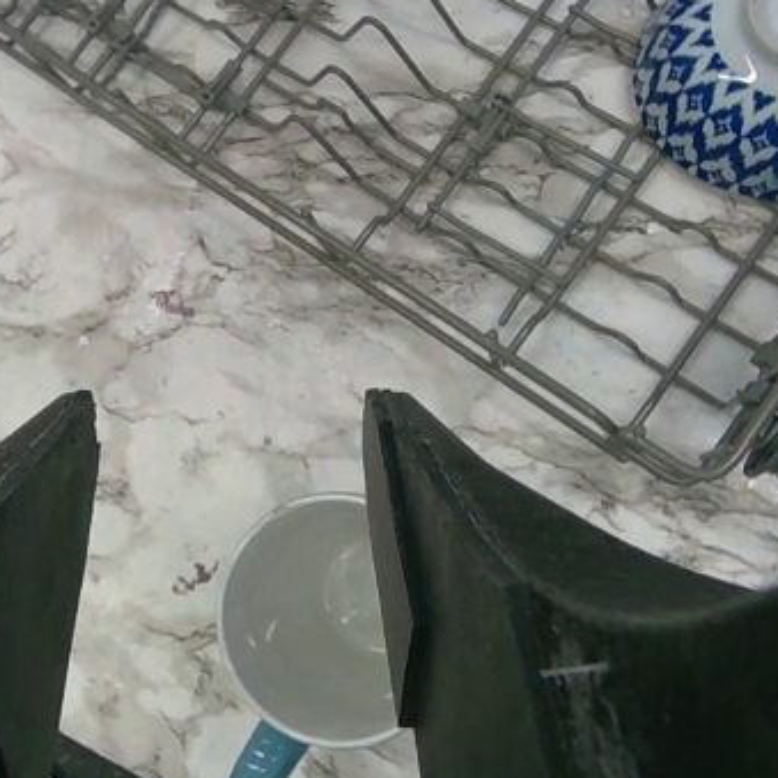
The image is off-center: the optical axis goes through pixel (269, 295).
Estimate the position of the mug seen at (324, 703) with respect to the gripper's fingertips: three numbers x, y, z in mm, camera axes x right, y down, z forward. (25, 120, 158)
